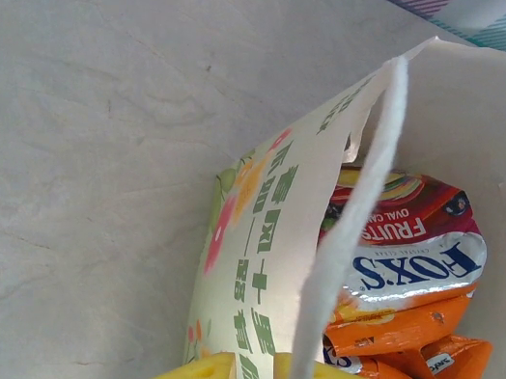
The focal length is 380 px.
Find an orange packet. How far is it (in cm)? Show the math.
Pixel: (383, 332)
Opposite edges: (397, 312), (403, 350)
Apparent size = √((403 − 397)² + (350 − 312)²) = 38 px
True size ≈ 1.7 cm
Distance = focal length × true size / apparent size = 380 × 1.7 / 38 = 17.0 cm
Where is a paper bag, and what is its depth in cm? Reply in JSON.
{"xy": [486, 122], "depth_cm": 21.2}
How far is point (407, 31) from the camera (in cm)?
53.6
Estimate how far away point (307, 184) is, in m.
0.147
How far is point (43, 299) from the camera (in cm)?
31.3
